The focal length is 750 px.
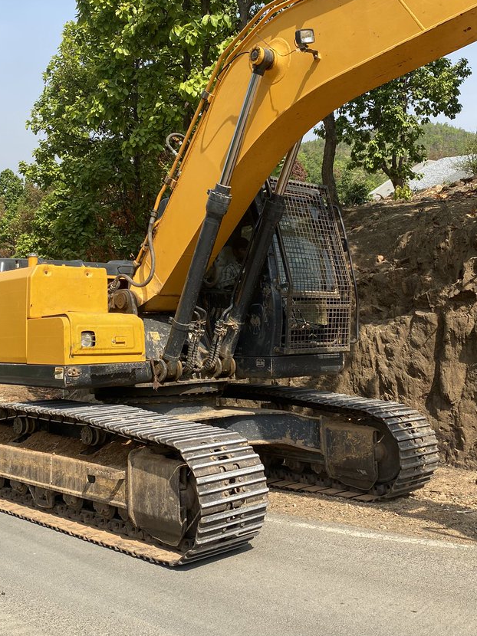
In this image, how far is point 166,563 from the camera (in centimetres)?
543

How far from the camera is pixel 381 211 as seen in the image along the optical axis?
45.7 ft

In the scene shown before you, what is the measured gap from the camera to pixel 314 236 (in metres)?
7.47

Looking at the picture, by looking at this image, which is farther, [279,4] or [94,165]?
[94,165]

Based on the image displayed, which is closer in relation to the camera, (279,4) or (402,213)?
(279,4)

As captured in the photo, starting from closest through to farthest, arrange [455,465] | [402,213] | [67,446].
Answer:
1. [67,446]
2. [455,465]
3. [402,213]

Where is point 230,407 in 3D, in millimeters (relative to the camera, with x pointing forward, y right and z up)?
(8218, -89, -966)

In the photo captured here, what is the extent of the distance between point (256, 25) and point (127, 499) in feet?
13.2

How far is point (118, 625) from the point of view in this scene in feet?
14.3

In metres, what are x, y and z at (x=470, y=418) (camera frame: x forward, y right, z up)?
(8.45, 2.55, -1.11)

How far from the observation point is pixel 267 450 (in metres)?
8.16

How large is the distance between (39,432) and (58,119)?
1336 centimetres

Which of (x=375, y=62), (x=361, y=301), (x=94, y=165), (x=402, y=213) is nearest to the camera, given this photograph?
(x=375, y=62)

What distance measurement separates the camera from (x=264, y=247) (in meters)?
6.98

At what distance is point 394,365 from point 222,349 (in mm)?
3235

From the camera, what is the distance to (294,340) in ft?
23.2

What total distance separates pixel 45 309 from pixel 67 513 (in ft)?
6.00

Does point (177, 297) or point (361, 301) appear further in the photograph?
point (361, 301)

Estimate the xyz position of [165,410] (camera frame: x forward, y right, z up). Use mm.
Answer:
(7379, -717, -900)

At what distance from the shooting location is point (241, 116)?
6113 mm

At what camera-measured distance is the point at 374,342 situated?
32.2 feet

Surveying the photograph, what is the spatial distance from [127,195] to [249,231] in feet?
36.1

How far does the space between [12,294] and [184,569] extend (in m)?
3.11
